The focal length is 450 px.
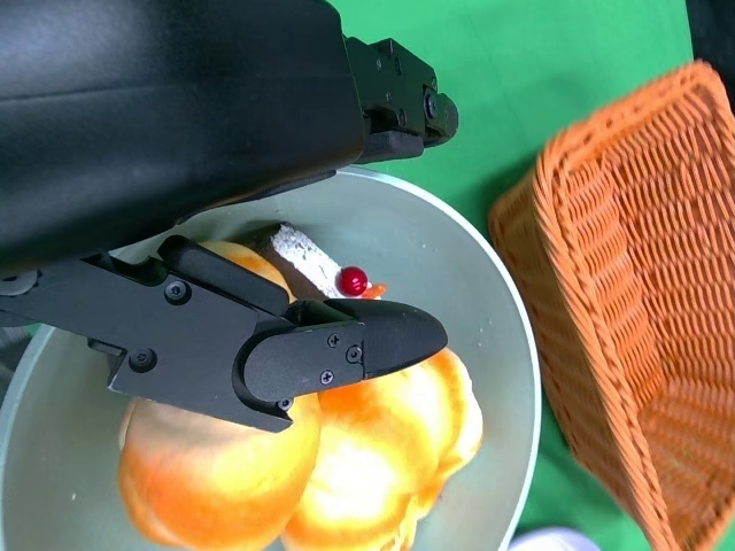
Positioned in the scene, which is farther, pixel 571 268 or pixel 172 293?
pixel 571 268

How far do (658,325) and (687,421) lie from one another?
8.1 centimetres

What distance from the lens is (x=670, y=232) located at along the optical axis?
34.5 cm

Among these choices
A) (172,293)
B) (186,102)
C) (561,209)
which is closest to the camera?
(186,102)

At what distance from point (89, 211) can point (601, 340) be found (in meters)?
0.24

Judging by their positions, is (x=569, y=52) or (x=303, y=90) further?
(x=569, y=52)

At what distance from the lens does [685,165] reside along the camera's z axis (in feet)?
1.05

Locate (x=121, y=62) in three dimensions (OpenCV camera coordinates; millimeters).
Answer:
(-35, -30, 61)

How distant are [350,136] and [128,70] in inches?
1.81

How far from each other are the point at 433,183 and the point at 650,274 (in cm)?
21.2

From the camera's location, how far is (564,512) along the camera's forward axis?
345mm

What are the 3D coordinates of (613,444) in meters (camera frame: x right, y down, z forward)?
(0.138, 0.097, 0.257)

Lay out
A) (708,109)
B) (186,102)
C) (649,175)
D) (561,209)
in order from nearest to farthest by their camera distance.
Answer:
(186,102), (561,209), (708,109), (649,175)

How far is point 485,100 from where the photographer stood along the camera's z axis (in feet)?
1.01

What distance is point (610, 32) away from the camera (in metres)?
0.36

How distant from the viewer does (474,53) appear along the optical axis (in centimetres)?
30.4

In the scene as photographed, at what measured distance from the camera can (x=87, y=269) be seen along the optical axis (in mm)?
81

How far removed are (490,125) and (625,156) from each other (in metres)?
0.12

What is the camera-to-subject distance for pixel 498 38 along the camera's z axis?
31.3 cm

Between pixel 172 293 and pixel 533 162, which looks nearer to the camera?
pixel 172 293

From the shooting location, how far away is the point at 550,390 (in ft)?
1.08

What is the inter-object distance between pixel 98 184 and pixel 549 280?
0.775 ft

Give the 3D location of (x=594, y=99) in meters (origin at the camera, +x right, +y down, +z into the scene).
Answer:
(0.177, -0.143, 0.358)
